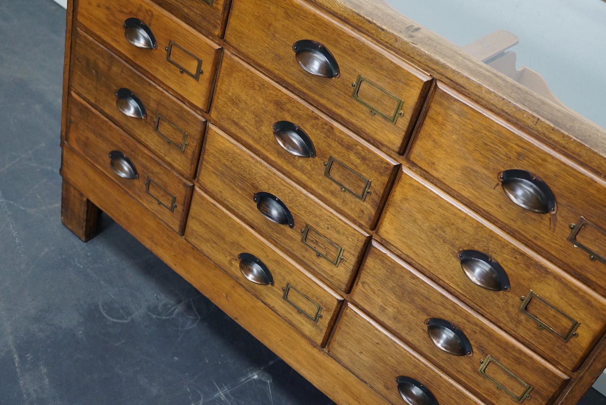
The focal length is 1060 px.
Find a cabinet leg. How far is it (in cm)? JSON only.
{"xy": [78, 213], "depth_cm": 209.6}
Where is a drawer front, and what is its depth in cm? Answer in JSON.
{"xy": [302, 141], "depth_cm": 154.7}
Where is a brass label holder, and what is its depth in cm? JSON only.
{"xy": [542, 324], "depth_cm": 144.2}
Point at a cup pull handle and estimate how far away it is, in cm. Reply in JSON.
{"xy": [528, 191], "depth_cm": 136.1}
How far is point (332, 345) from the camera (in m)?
1.716
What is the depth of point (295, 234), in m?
1.651
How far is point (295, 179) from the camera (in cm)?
160.2
